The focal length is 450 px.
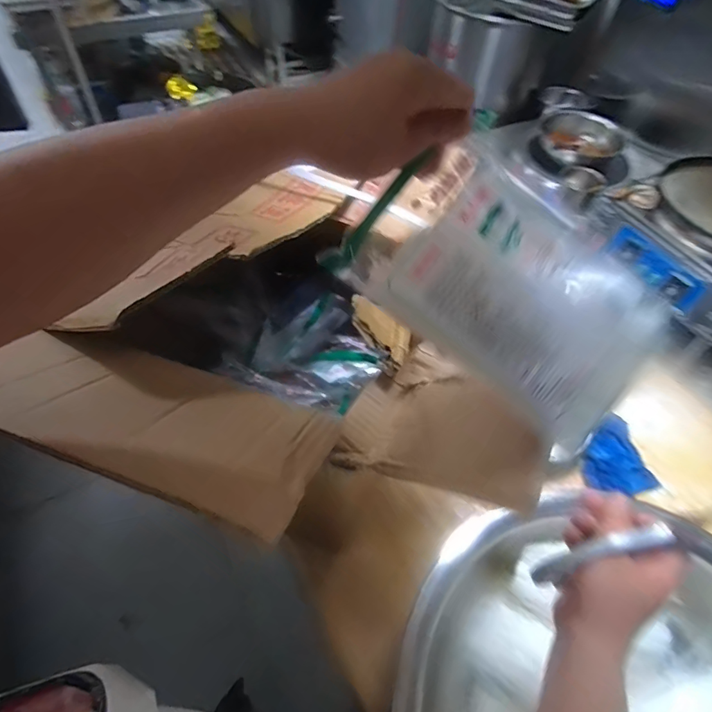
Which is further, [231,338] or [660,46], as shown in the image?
[660,46]

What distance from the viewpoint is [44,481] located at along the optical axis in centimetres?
151.8

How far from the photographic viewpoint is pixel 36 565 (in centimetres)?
153.8

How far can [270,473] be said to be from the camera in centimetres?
31.3

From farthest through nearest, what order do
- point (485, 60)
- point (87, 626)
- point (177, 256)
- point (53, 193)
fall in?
point (485, 60)
point (87, 626)
point (177, 256)
point (53, 193)

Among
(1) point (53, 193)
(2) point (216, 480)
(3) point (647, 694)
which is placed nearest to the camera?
(1) point (53, 193)

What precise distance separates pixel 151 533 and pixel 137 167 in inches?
69.51

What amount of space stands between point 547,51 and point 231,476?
2339 millimetres

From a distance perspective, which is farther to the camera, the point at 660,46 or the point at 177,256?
the point at 660,46

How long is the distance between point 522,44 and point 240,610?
2584mm

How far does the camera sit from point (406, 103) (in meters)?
0.280

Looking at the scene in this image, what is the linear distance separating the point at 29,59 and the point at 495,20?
2026 millimetres

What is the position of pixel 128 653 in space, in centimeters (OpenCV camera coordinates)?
(-79.5, 104.3, 159.0)

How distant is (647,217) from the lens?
1.489 metres

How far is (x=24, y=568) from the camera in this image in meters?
1.521

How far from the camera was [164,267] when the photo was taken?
0.493 m

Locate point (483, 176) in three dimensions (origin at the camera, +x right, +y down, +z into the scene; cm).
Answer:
(9.2, -13.0, 32.9)

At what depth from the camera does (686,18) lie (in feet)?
5.438

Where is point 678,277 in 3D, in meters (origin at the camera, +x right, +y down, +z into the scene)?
(0.992, -0.240, 1.397)

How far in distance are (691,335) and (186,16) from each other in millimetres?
2560

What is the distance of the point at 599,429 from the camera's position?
815 mm

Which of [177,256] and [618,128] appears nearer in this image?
[177,256]

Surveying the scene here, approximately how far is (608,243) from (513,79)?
100.7 cm
